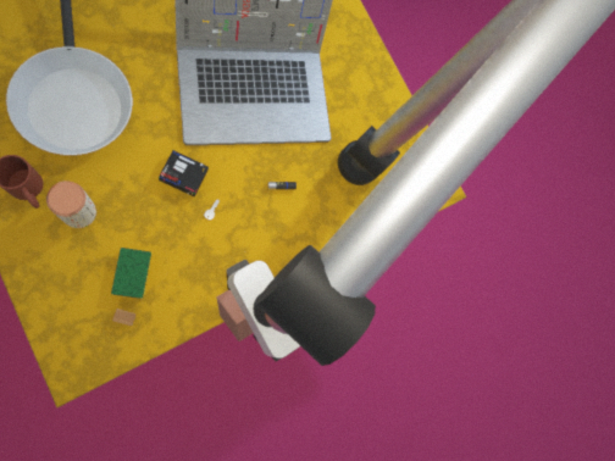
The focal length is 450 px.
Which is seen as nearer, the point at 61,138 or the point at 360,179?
the point at 61,138

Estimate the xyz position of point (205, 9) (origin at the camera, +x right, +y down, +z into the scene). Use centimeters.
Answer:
(-22.0, -48.0, 95.1)

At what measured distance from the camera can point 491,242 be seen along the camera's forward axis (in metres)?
2.08

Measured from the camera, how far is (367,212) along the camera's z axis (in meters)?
0.43

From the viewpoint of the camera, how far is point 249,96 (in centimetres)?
103.8

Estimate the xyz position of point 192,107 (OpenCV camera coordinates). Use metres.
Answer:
(-0.260, -0.277, 0.996)

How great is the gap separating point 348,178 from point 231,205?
0.929ft

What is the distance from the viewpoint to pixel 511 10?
637 millimetres

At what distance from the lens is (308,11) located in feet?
3.33

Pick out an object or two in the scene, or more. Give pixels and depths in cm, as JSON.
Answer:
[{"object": "mug", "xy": [15, 175], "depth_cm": 87.4}, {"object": "sponge", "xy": [131, 273], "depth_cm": 88.4}, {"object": "laptop", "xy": [251, 46], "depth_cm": 105.2}, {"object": "pan", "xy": [68, 94], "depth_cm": 93.2}]

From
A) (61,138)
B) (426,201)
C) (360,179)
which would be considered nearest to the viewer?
(426,201)

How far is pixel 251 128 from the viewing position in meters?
1.03

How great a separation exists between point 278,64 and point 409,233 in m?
0.78

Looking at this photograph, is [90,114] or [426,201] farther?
[90,114]

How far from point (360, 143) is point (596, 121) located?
200.7 cm

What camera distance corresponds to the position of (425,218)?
1.421ft

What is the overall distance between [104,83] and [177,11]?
0.22m

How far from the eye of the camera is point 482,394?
1933mm
